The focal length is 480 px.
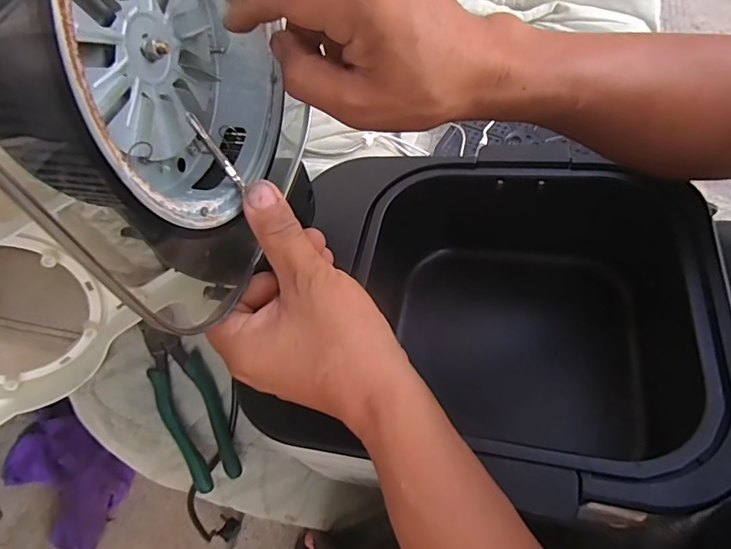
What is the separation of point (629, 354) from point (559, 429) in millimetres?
96

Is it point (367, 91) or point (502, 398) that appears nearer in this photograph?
point (367, 91)

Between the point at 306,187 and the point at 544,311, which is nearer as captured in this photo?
the point at 306,187

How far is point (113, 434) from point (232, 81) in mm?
327

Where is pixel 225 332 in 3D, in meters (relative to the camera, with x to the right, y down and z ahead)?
(-0.083, 0.034, 0.283)

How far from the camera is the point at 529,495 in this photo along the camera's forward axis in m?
0.280

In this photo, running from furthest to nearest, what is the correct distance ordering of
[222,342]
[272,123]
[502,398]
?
[502,398] → [272,123] → [222,342]

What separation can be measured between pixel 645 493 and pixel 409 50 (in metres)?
0.274

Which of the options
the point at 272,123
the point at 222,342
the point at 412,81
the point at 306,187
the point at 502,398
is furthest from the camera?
the point at 502,398

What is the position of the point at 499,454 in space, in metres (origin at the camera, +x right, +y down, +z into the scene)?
(0.083, 0.111, 0.299)

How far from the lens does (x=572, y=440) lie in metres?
0.417

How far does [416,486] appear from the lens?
238mm

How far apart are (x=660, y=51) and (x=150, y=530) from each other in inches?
34.88

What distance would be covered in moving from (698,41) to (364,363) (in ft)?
0.958

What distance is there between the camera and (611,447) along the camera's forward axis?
16.04 inches

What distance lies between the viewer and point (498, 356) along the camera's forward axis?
0.470 meters

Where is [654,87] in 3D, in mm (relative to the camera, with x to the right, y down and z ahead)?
(176, -114, 288)

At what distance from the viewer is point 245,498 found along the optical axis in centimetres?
46.4

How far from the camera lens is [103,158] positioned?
18.2 cm

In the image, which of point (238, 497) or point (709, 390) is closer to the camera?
point (709, 390)

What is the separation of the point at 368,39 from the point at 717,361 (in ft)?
0.942

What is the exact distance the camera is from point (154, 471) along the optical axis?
17.77 inches

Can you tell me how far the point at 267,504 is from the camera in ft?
1.510
